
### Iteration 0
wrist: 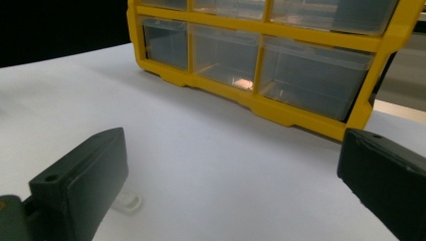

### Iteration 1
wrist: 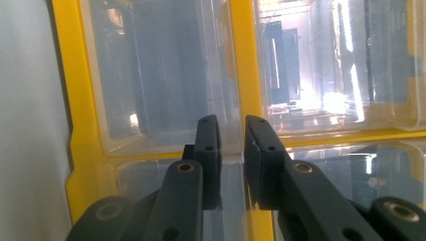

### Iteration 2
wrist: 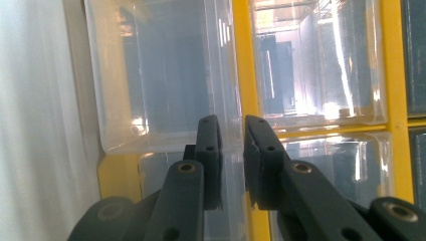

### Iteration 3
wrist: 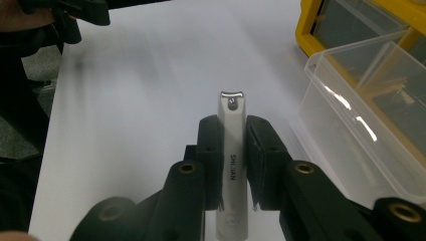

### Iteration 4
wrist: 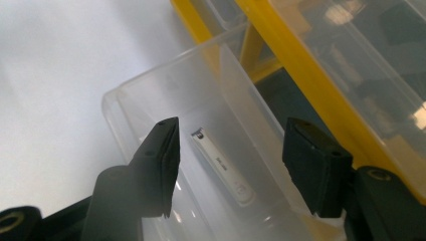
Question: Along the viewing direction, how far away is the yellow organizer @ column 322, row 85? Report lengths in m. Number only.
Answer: 0.101

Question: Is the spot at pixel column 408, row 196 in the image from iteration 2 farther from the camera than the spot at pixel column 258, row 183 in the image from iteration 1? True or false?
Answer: True

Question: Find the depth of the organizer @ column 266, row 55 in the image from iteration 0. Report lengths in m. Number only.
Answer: 0.278

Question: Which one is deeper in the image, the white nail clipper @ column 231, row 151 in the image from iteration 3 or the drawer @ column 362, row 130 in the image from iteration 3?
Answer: drawer

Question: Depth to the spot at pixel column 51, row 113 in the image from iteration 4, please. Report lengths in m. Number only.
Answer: 0.222

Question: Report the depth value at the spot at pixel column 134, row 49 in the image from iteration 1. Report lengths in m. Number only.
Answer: 0.111

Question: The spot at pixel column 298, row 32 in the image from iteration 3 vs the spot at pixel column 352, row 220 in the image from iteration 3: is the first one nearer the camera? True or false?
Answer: False

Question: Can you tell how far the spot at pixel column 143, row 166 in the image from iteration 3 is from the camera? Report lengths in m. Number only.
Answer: 0.234

